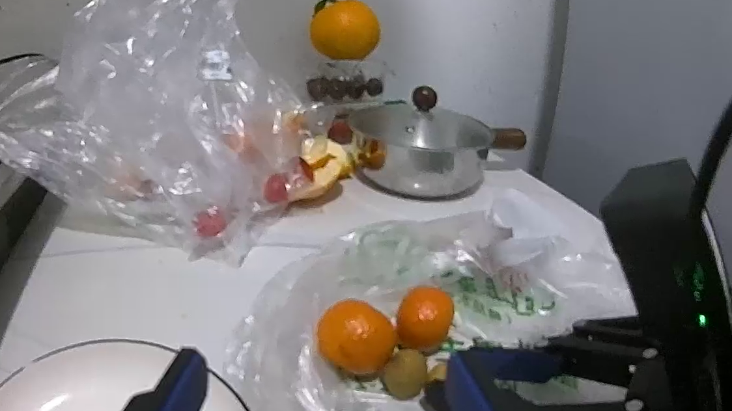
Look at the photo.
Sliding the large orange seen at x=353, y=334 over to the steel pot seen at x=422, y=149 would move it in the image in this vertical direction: up.
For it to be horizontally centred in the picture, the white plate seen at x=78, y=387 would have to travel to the right.
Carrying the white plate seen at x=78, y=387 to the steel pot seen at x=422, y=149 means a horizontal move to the right in the frame.
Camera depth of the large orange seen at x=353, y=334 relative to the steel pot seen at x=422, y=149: closer.
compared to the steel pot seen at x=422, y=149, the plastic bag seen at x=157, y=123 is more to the left in this shot.
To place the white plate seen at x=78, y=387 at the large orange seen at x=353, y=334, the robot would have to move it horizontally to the right in the image.
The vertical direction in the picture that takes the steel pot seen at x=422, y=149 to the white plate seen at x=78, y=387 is down.
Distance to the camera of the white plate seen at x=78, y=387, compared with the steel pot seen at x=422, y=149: closer.
